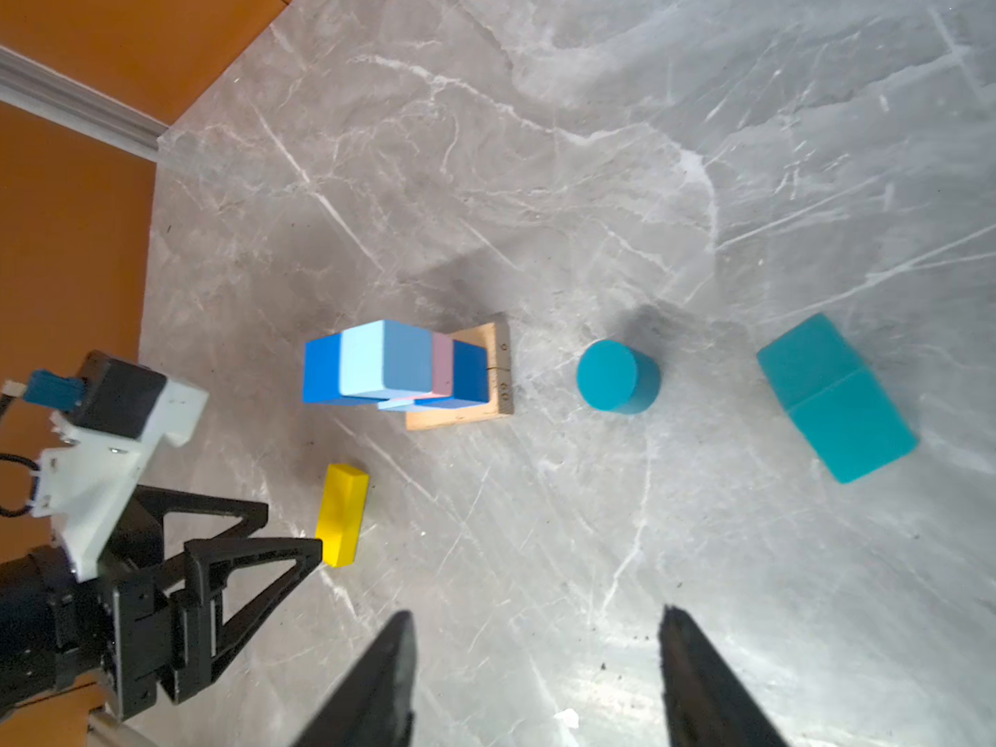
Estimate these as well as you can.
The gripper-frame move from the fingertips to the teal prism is 0.106 meters right, 0.006 meters up and 0.079 meters forward.
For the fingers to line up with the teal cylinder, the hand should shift 0.037 meters right.
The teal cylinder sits 0.204 meters from the camera.
